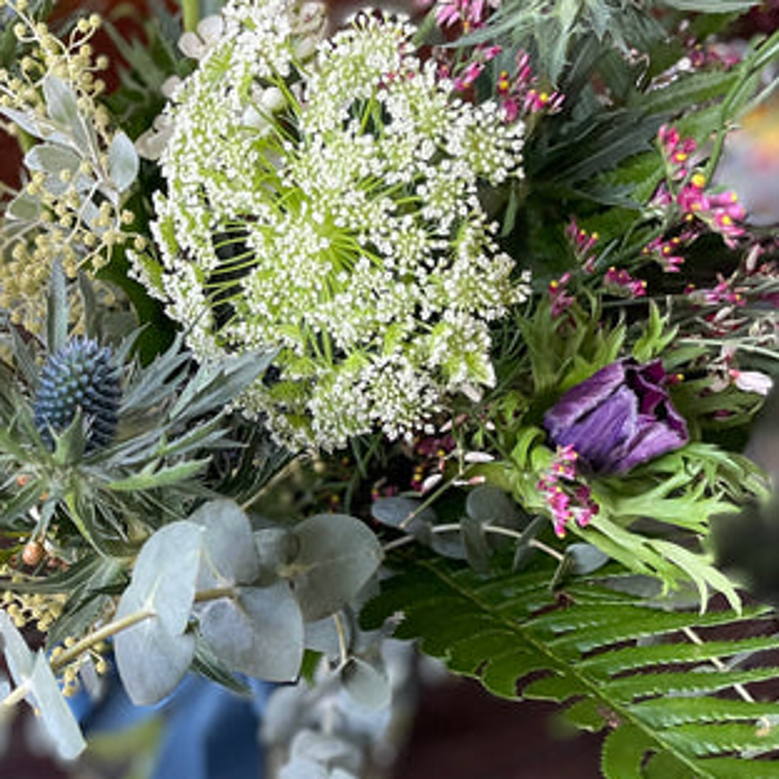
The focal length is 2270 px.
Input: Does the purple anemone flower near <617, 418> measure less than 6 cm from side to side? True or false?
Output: true
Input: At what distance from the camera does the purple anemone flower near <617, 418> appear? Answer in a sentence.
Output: The camera is 51.9 cm from the purple anemone flower near <617, 418>.
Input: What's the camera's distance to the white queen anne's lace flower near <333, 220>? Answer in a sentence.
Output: I'd estimate 51.7 cm.
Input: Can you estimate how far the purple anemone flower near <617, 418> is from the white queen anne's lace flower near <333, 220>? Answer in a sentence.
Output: That's roughly 7.9 cm.
